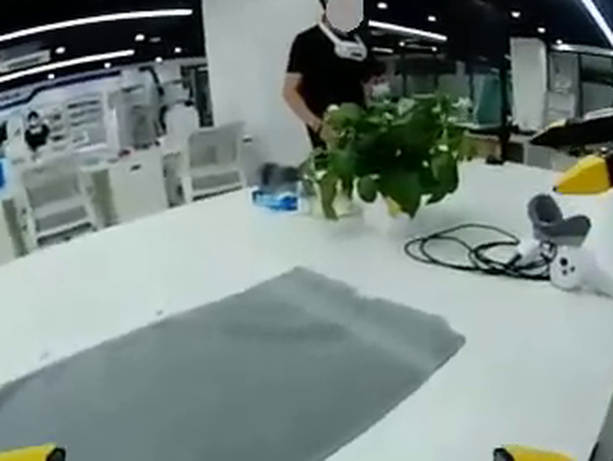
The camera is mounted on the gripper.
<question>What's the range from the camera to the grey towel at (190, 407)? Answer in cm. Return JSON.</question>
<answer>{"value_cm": 39.3}</answer>
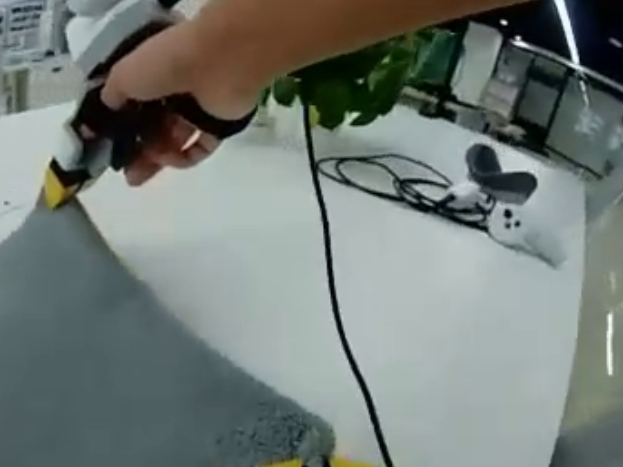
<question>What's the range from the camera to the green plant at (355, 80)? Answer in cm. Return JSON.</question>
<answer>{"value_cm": 61.0}</answer>
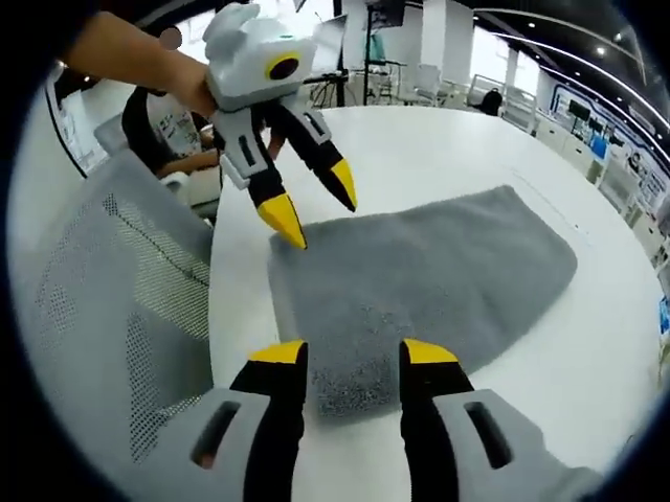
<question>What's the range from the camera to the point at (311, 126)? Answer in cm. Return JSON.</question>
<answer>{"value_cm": 17.9}</answer>
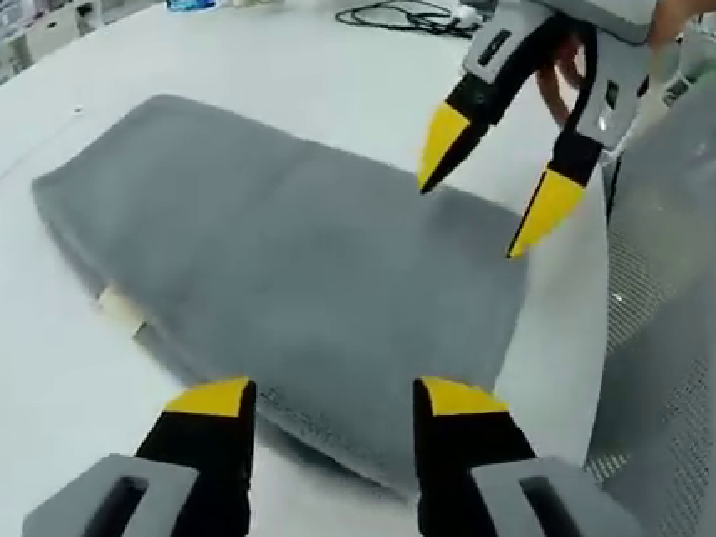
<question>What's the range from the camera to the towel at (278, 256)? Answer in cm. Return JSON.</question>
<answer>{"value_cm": 20.7}</answer>
